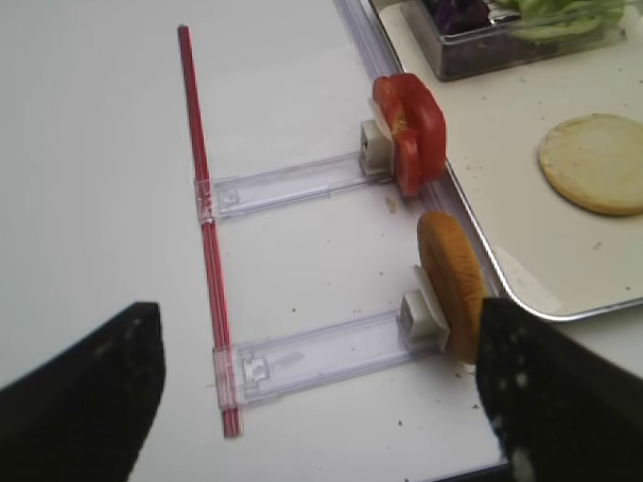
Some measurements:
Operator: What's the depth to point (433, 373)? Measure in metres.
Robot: Around 0.327 m.
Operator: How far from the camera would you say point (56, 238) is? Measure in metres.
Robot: 0.397 m from the camera.
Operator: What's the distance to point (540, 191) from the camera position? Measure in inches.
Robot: Somewhere near 15.2 in.
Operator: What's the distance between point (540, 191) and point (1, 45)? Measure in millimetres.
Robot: Around 533 mm, point to point.
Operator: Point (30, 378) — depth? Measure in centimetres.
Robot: Around 8.4 cm.
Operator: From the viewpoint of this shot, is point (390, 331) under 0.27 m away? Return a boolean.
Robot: false
